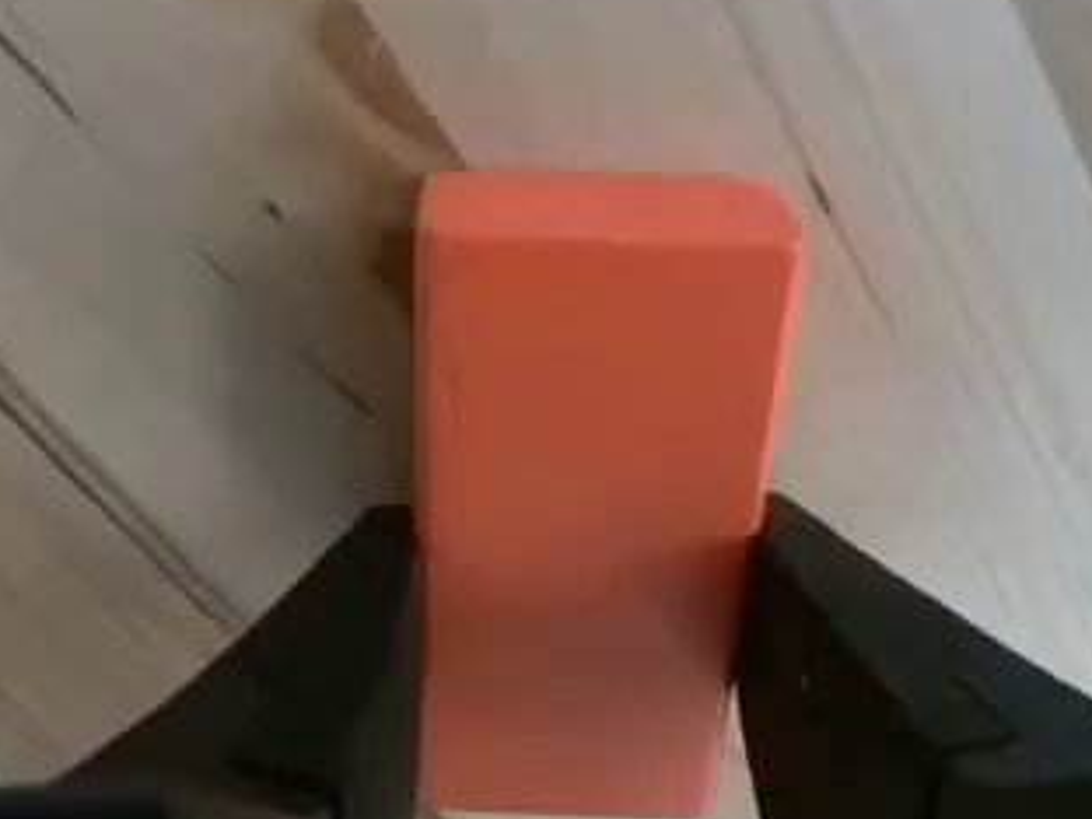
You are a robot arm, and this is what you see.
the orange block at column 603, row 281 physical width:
2.8 cm
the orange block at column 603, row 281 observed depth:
8.6 cm
